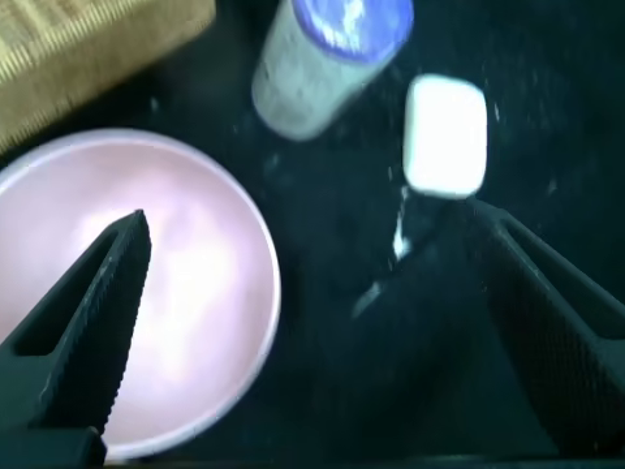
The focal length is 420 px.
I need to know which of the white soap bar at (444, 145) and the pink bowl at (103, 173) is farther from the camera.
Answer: The white soap bar
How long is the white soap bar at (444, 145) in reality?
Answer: 0.09 meters
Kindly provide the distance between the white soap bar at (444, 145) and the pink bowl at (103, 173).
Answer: 0.24 meters
